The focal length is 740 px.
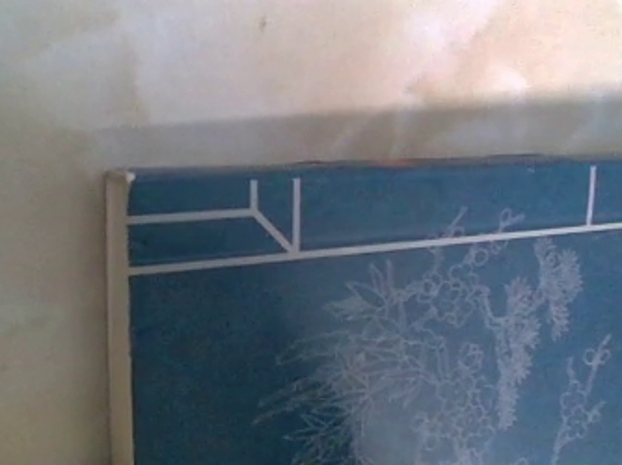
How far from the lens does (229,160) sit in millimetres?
90

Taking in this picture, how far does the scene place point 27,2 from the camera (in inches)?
2.88

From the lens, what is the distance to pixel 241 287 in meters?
0.08

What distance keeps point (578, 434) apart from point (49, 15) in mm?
95

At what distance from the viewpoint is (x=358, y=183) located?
0.09 m

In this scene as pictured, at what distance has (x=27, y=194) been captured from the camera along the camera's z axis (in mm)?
77

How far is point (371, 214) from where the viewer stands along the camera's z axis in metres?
0.09

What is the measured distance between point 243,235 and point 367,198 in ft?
0.06

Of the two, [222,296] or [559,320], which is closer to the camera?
[222,296]

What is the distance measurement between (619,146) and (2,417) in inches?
4.33

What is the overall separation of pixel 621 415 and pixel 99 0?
0.322ft

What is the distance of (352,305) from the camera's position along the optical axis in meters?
0.09

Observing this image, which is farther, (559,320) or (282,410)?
(559,320)

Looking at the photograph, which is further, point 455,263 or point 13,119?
point 455,263

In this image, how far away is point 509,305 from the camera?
103 mm

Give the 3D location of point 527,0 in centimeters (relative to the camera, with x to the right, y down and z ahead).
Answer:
(3.2, -3.5, 11.3)

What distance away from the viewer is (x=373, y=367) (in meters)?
0.09

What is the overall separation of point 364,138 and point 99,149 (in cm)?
3.7

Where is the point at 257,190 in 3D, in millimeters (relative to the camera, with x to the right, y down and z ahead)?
(-6, -5, 82)

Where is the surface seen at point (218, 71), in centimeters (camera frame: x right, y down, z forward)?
(-1.1, -1.9, 8.7)

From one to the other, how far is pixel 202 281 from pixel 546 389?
5.8 cm
